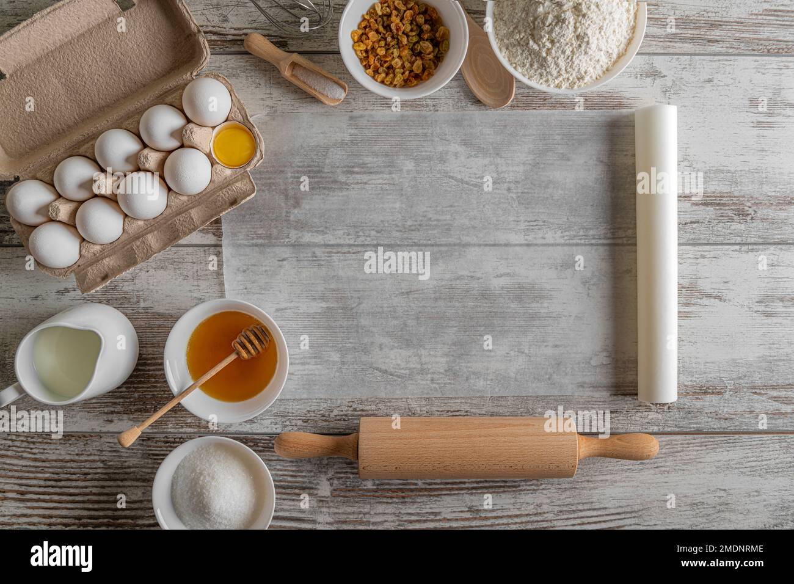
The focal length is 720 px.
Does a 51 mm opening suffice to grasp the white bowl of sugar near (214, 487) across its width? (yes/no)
no
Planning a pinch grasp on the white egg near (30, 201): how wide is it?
around 41 mm
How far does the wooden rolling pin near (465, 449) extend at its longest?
around 362 mm
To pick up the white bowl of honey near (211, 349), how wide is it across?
around 119 mm
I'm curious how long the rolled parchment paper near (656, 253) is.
around 287 mm
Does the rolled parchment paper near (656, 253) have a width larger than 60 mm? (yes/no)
no
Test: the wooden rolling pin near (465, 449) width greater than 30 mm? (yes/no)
yes
